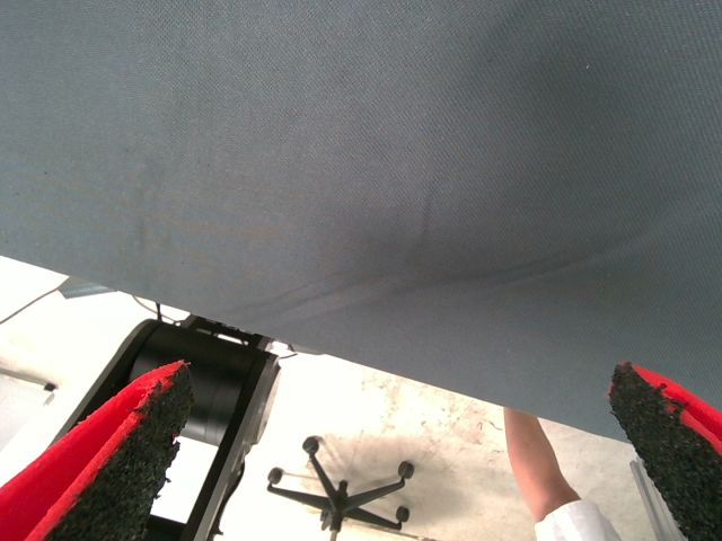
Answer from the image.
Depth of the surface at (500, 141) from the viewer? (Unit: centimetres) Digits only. 14.8
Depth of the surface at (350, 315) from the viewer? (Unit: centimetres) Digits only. 20.1
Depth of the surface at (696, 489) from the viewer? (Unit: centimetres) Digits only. 7.2
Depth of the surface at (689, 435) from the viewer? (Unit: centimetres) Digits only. 7.4
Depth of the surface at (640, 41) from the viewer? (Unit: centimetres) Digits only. 12.6
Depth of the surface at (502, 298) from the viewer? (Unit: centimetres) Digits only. 18.5
